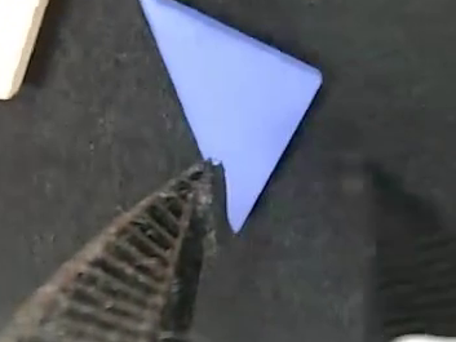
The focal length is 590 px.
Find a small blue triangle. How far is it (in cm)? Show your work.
Position in the image: (247, 93)
Opposite edges: (185, 111), (302, 63)
Apparent size = sqrt((302 - 185)**2 + (111 - 63)**2) = 126 px
Actual size ~ 3.1 cm
Distance from the camera = focal length * actual size / apparent size = 590 * 3.1 / 126 = 14.5 cm
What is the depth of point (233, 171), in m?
0.149
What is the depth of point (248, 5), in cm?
14.2
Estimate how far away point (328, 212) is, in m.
0.159
